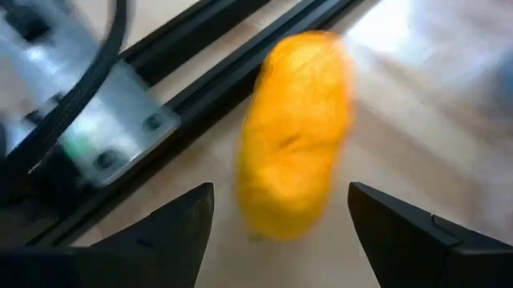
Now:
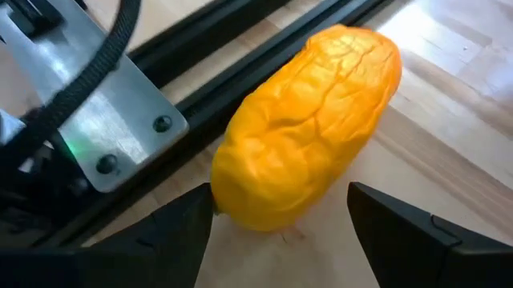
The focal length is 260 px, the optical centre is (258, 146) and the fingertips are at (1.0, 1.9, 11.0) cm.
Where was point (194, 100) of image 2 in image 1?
[182, 99]
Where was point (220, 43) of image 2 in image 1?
[204, 44]
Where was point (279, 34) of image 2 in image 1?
[255, 37]
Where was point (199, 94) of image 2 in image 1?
[187, 92]
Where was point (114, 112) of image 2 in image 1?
[109, 112]
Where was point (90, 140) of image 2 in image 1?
[89, 138]
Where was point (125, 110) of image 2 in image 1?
[119, 111]
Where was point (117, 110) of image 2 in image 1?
[112, 111]
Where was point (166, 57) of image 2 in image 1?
[155, 58]
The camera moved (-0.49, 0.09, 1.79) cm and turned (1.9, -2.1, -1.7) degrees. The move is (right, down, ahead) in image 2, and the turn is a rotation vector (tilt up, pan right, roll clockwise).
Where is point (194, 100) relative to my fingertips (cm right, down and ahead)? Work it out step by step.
In image 1: (182, 99)
Lens distortion: small
With the camera's turn undone = (182, 99) rotated by (-1.9, 2.1, 1.7) degrees = (194, 106)
Shift in y = 106 - 100 = 6 px, too small to triangulate
Estimated depth ~ 13.3 cm
Right of the camera = (x - centre x) * depth / focal length = (194 - 258) * 13.3 / 260 = -3.3 cm
Down from the camera = (y - centre y) * depth / focal length = (100 - 146) * 13.3 / 260 = -2.4 cm
From the fingertips = (right, down, depth) - fingertips = (-3.3, -2.4, 13.3) - (1.0, 1.9, 11.0) = (-4.3, -4.3, 2.3) cm
Between the fingers? no
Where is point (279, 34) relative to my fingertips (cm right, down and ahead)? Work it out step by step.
In image 1: (255, 37)
Lens distortion: small, but there's too little parallax to triangulate reliably
Estimated depth ~ 15.1 cm
Right of the camera = (x - centre x) * depth / focal length = (279 - 258) * 15.1 / 260 = 1.2 cm
Down from the camera = (y - centre y) * depth / focal length = (34 - 146) * 15.1 / 260 = -6.5 cm
From the fingertips = (right, down, depth) - fingertips = (1.2, -6.5, 15.1) - (1.0, 1.9, 11.0) = (0.2, -8.4, 4.1) cm
Between the fingers? no
